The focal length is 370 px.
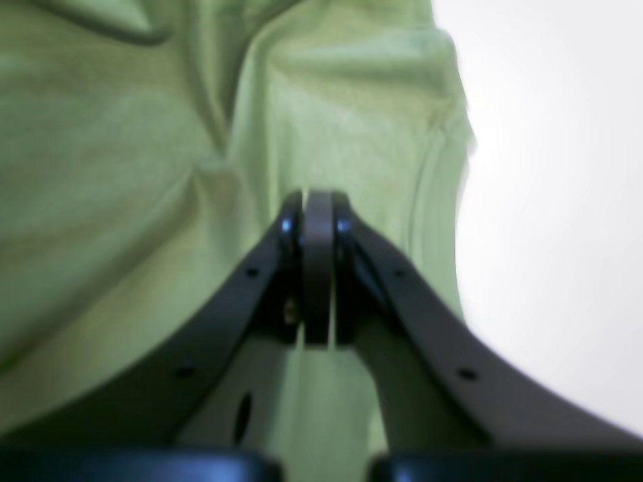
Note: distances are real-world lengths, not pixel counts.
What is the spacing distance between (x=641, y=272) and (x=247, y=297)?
0.26m

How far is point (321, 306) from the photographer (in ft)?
0.30

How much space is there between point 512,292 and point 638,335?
94 mm

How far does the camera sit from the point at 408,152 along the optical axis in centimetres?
20.1

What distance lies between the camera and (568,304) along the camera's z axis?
0.23 metres

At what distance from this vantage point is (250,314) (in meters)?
0.07

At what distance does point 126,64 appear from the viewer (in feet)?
0.59

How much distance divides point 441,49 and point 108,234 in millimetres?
198

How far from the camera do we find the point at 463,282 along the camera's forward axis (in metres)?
0.22

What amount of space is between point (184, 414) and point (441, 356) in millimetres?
40

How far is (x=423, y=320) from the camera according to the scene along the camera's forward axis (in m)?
0.07

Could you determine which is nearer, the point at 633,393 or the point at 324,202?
the point at 324,202

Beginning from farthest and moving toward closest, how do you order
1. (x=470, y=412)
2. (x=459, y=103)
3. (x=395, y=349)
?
1. (x=459, y=103)
2. (x=395, y=349)
3. (x=470, y=412)

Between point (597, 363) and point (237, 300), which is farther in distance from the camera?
point (597, 363)

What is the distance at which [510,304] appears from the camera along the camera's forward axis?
221 millimetres

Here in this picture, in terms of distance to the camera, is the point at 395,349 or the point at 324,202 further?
the point at 324,202

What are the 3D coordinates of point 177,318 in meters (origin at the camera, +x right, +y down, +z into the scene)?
(-0.073, 0.040, 0.188)

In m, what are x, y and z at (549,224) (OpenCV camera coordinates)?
(0.136, -0.010, 0.218)

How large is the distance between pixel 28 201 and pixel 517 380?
8.30 inches

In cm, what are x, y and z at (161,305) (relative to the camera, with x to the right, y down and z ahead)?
(-8.1, 3.3, 18.7)

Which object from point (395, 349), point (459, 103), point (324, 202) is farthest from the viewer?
point (459, 103)

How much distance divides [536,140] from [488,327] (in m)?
0.11

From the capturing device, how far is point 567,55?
0.685 ft
